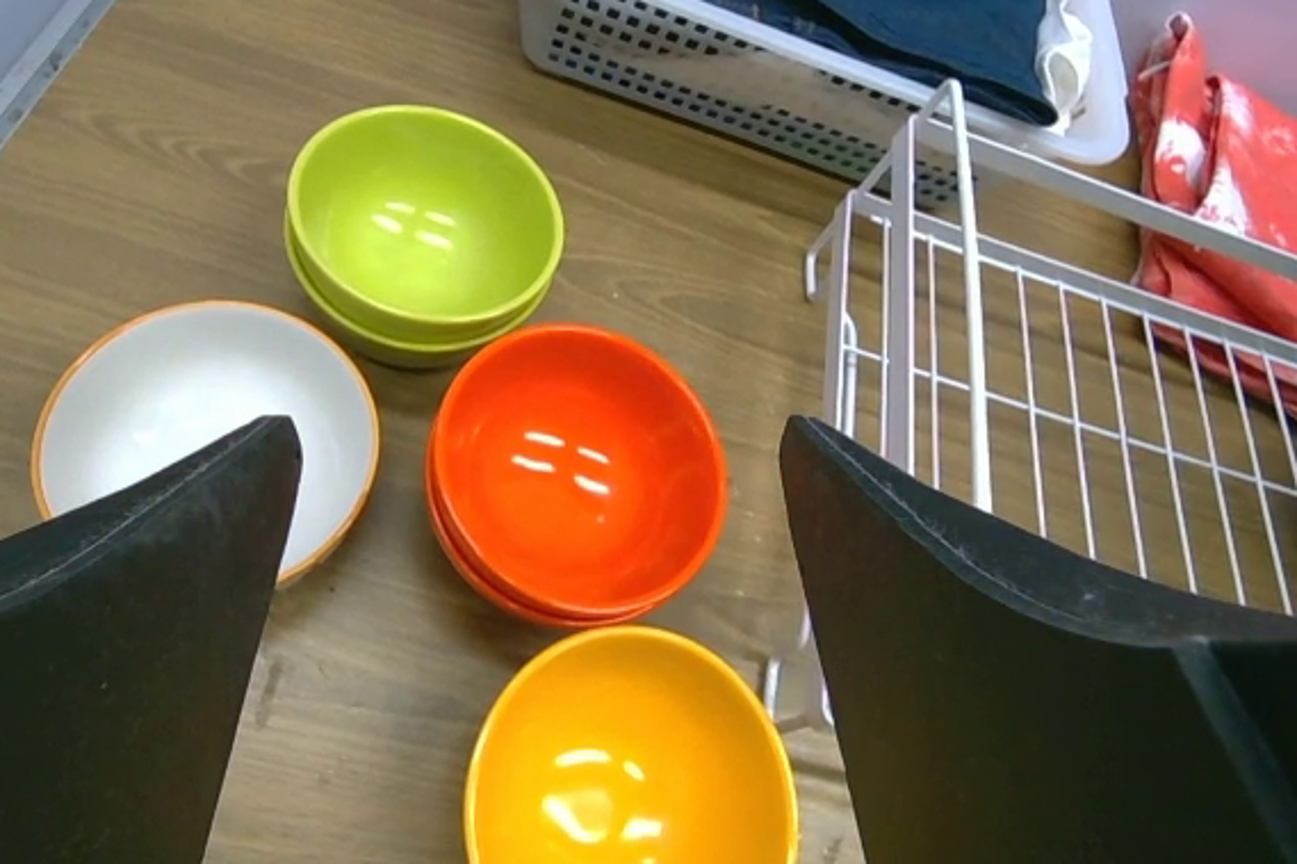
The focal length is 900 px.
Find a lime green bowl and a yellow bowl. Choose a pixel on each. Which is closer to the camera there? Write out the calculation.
Lime green bowl: pixel (425, 219), depth ≈ 39.3 cm
Yellow bowl: pixel (627, 751), depth ≈ 31.9 cm
Depths: 31.9 < 39.3
Closer to the camera: yellow bowl
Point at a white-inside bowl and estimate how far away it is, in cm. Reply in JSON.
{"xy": [192, 372], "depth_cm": 33.3}
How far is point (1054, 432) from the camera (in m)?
0.483
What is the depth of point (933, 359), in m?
0.479
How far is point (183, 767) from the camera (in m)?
0.107
